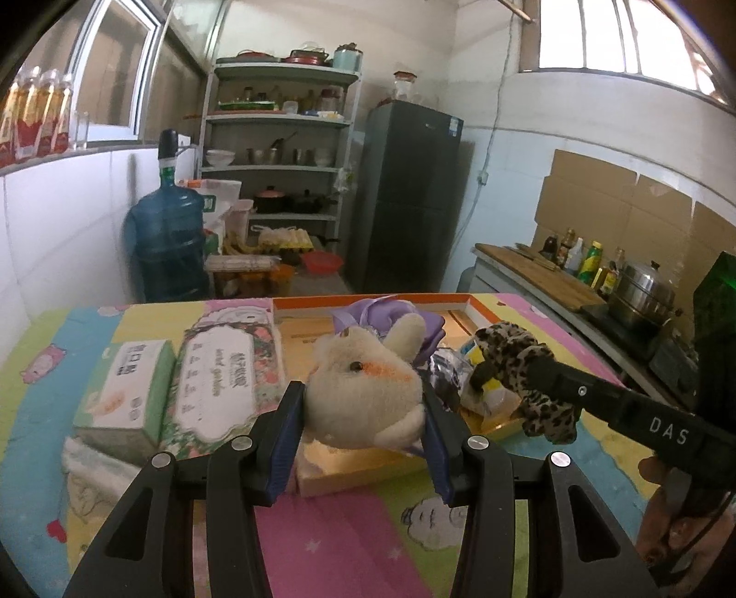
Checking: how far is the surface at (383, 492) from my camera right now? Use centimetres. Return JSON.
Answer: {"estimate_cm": 17.8}
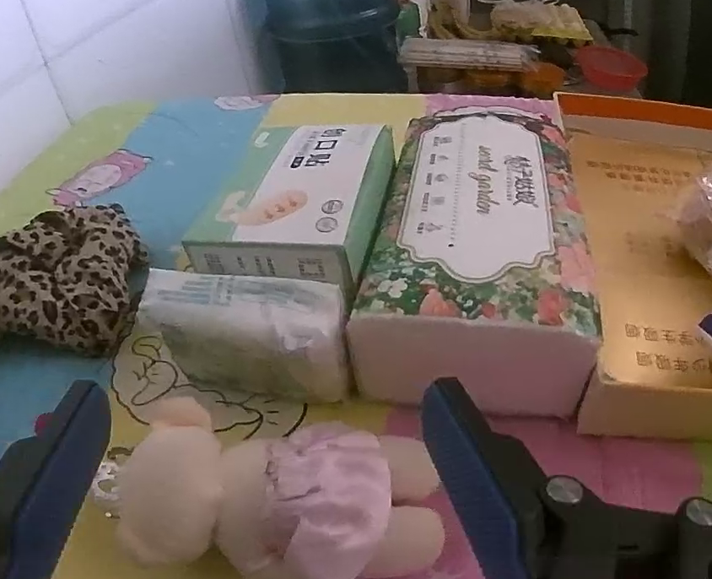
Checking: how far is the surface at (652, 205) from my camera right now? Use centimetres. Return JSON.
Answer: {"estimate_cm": 26.5}
